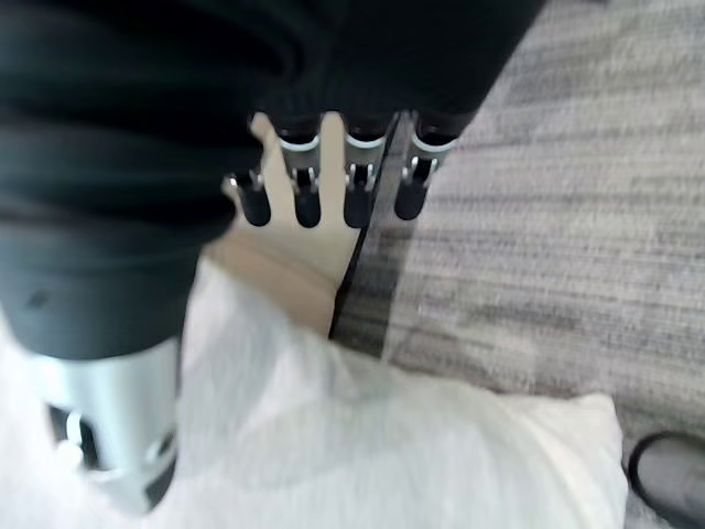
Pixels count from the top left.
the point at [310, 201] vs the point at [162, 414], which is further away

the point at [310, 201]

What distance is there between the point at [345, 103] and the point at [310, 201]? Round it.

0.09 meters

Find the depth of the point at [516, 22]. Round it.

0.06 meters

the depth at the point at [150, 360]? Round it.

0.06 meters

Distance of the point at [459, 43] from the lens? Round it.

0.06 meters

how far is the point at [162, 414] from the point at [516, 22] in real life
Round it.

0.10 meters

